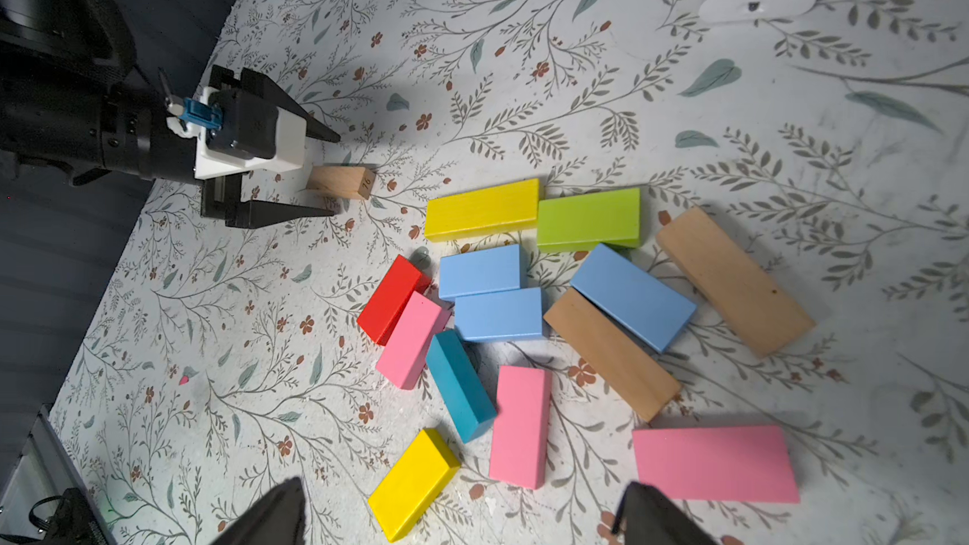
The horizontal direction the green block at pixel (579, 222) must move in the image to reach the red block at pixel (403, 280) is left.
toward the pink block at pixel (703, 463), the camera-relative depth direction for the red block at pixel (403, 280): closer
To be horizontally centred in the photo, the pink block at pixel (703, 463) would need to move left.
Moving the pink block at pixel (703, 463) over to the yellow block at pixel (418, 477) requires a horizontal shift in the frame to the left.
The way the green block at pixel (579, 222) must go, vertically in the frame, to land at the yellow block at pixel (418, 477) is down.
